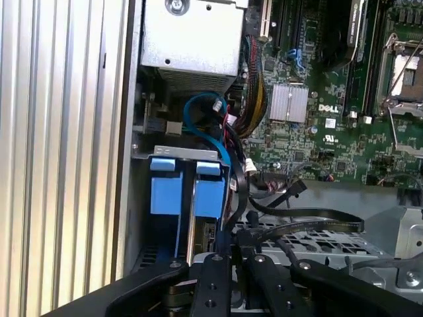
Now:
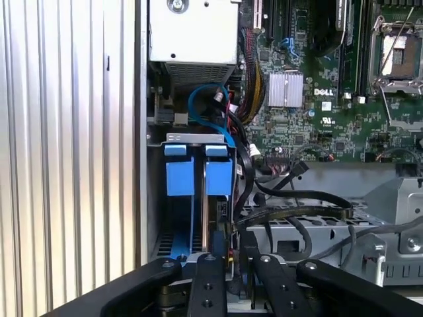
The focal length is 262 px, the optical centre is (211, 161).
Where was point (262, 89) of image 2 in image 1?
[264, 101]
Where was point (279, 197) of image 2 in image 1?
[273, 215]
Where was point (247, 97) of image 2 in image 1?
[247, 109]
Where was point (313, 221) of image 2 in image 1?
[308, 246]
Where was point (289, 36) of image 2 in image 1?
[296, 47]
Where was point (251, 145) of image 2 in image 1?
[247, 160]
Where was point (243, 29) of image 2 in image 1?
[248, 36]
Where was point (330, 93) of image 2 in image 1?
[335, 110]
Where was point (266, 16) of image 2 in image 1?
[274, 25]
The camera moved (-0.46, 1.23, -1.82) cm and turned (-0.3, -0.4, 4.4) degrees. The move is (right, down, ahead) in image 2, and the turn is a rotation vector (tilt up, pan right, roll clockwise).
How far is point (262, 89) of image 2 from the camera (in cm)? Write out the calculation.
Match in image 1: (264, 101)
Lens distortion: small
Without the rotation = (264, 101) rotated by (0.3, 0.4, -4.4) degrees = (261, 95)
Shift in y = 95 - 89 = 6 px, too small to triangulate
Depth ≈ 26.2 cm
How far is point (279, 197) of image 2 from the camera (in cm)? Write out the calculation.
Match in image 1: (273, 215)
Lens distortion: small
Without the rotation = (273, 215) rotated by (0.3, 0.4, -4.4) degrees = (279, 209)
Shift in y = 209 - 197 = 12 px
Pixels from centre = 209 - 161 = 48 px
Depth = (focal length × move down - pixels from centre × move ahead) / shift = (262 × 1.23 - 48 × (-1.82)) / 12 = (322.26 - (-87.36)) / 12 = 409.62 / 12 = 34.1 cm
